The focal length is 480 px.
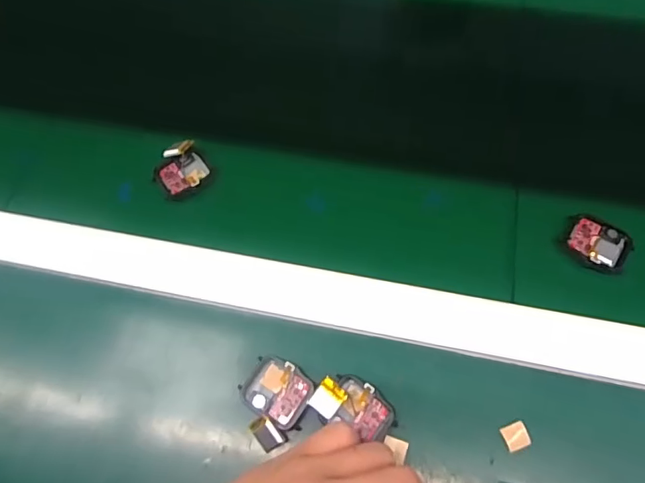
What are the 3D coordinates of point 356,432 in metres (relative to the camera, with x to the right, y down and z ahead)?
(0.022, 0.122, 0.307)

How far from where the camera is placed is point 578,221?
1.196 feet

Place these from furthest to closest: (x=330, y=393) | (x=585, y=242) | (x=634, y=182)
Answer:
(x=634, y=182) → (x=585, y=242) → (x=330, y=393)

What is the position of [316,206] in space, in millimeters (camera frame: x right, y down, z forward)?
(-5, -30, 416)

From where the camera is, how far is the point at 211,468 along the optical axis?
31.1 cm

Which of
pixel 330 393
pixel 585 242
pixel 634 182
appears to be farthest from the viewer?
pixel 634 182

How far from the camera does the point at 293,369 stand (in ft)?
1.052

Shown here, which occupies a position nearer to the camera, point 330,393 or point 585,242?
point 330,393

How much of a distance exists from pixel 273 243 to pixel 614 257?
26.2cm

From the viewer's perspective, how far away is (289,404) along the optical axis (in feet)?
1.036

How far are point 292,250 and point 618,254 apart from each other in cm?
25.0

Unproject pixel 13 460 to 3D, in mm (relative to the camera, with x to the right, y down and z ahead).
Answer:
(-206, 146, 320)

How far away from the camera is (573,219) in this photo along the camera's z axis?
0.366 m

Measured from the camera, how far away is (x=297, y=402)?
1.040ft

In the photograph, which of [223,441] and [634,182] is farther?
[634,182]

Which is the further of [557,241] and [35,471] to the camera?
[557,241]

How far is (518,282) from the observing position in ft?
1.163

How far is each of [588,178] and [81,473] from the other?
1.013 metres

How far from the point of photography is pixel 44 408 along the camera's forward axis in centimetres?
32.7

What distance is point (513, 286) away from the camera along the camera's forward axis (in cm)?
35.4

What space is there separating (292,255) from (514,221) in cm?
18.2

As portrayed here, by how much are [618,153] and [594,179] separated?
0.215 feet

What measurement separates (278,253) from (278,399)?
0.133m
